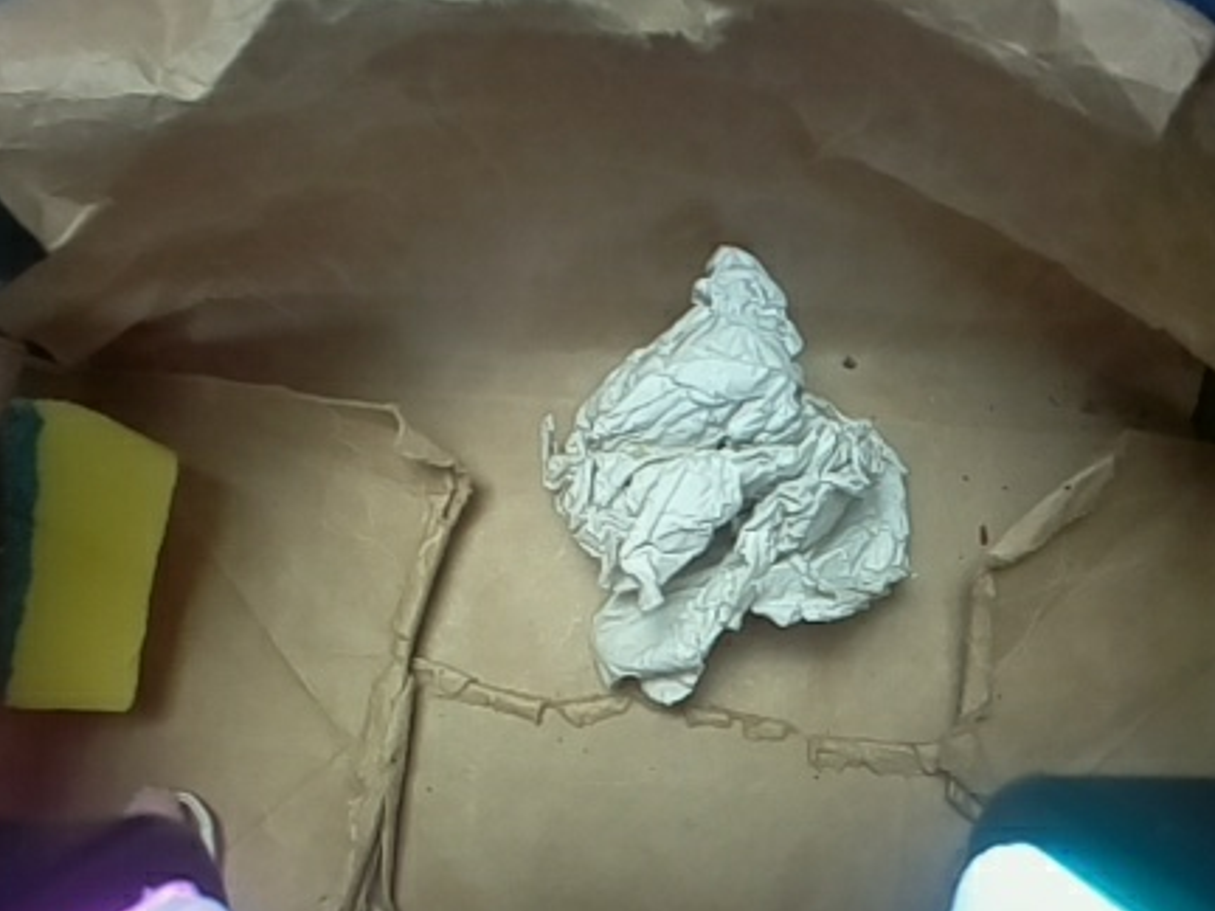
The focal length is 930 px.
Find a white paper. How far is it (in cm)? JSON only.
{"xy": [729, 482], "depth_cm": 14.6}
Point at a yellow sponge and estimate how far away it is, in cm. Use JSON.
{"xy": [74, 558], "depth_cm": 16.2}
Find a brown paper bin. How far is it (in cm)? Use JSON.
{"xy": [541, 26], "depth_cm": 11.4}
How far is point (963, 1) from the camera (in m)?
0.10
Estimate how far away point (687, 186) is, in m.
0.17
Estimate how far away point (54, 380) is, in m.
0.19
